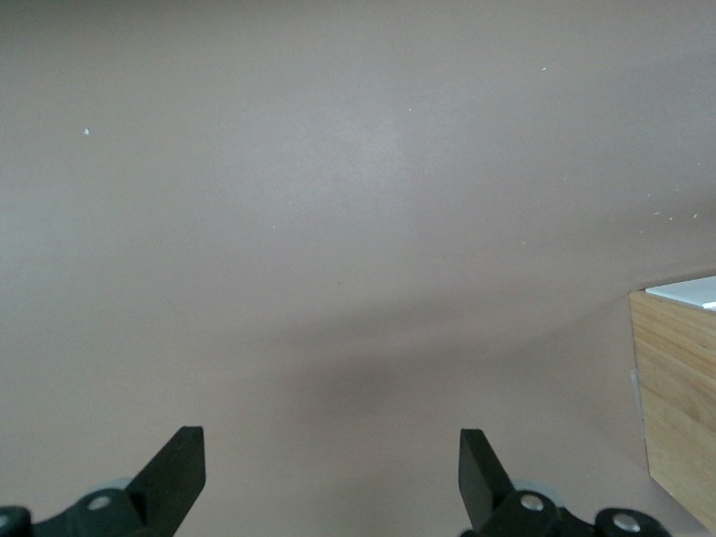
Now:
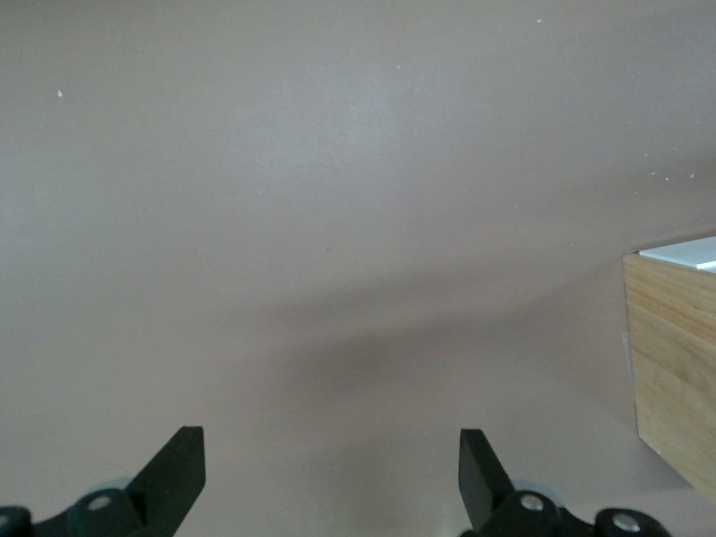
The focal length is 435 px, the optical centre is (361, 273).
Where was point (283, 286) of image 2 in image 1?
[294, 319]
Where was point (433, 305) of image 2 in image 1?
[442, 340]
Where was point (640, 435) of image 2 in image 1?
[651, 475]
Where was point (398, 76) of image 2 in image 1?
[410, 118]
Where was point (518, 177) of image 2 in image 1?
[525, 215]
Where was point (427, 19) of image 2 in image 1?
[438, 66]
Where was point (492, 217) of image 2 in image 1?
[500, 254]
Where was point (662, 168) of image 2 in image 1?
[666, 208]
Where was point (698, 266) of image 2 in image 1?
[705, 306]
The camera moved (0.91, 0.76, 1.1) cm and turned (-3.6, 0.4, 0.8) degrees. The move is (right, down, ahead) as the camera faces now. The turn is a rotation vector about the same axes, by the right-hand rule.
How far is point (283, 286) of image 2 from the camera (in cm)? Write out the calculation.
In image 1: (294, 319)
Lens distortion: small
Without the rotation = (294, 319) rotated by (3.6, -0.4, -0.8) degrees = (292, 292)
Shift in x = 292 - 283 = 9 px, too small to triangulate
Estimated depth ≈ 54.6 cm
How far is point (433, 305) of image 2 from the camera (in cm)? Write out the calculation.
In image 1: (442, 340)
Lens distortion: small
Without the rotation = (442, 340) rotated by (3.6, -0.4, -0.8) degrees = (439, 311)
Shift in x = 439 - 433 = 6 px, too small to triangulate
Estimated depth ≈ 54.8 cm
